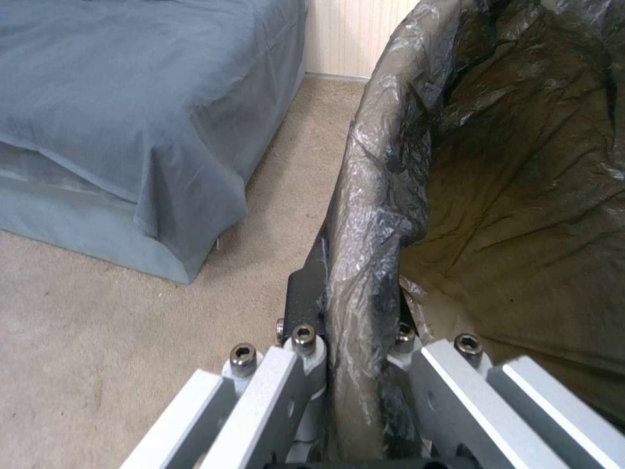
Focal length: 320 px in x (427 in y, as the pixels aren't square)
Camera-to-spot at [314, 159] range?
around 83.5 cm
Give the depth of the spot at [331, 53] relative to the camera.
around 106.1 cm
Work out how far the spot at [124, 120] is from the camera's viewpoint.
around 40.9 cm
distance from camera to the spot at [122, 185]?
around 42.9 cm
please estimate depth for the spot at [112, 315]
around 58.5 cm
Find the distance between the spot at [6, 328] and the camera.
around 56.5 cm
